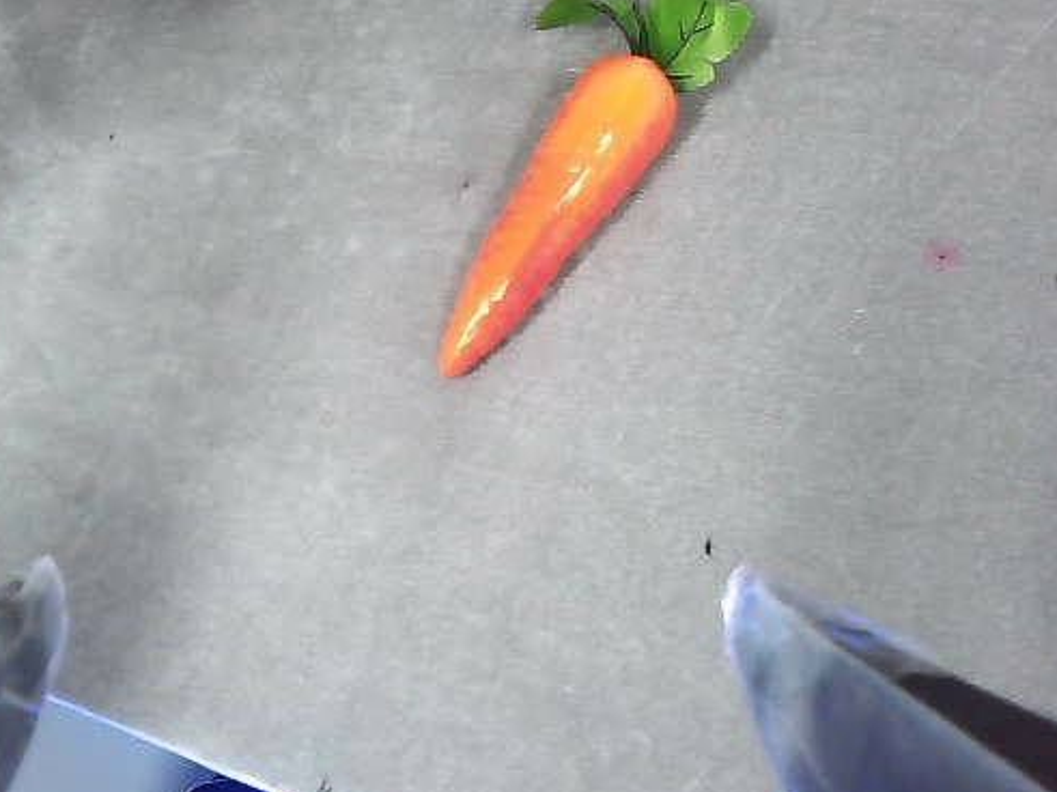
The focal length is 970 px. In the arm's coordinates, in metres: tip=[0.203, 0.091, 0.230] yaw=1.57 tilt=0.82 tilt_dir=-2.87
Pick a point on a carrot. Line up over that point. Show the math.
Carrot: at (560, 205)
Spot straight below the gripper: (577, 738)
Gap right in the picture ≈ 0.010 m
Gap up in the picture ≈ 0.188 m
Picture right, in the arm's axes = (cos(yaw), sin(yaw)) = (cos(1.57), sin(1.57)) = (0.001, 1.000)
Picture up, in the arm's axes = (-sin(yaw), cos(yaw)) = (-1.000, 0.001)
Move = gap right × picture right + gap up × picture up = 0.010 × (0.001, 1.000) + 0.188 × (-1.000, 0.001) = (-0.188, 0.010) m
Target = tip + move = (0.203, 0.091) + (-0.188, 0.010) = (0.015, 0.101) m
Distance to move = √((-0.188)² + 0.010²) = 0.188 m
Already lined up (within 0.02 m)? 0.188 ≥ 0.02, so no
